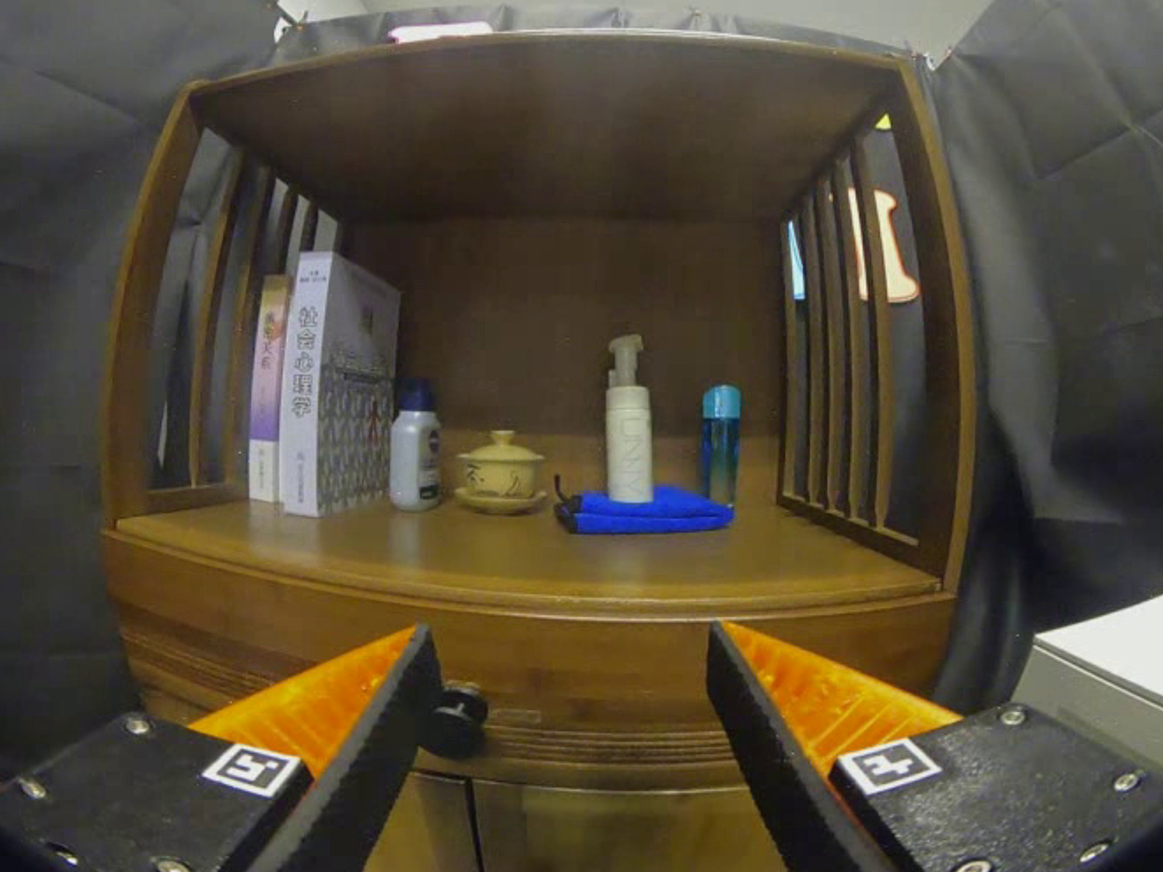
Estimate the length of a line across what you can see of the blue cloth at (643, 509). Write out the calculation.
Physical size: about 14.4 cm
Edge pixels: (559, 513), (731, 506)
Size in the image = sqrt((731 - 559)^2 + (513 - 506)^2) = 172 px
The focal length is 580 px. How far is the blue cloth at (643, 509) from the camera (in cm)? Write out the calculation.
Distance from the camera = focal length * physical size / size in the image = 580 * 14.4 / 172 = 48.6 cm
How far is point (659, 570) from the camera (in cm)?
34.0
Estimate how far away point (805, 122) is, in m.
0.380
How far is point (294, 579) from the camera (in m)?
0.285
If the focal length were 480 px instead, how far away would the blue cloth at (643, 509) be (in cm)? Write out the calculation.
Distance from the camera = focal length * physical size / size in the image = 480 * 14.4 / 172 = 40.2 cm
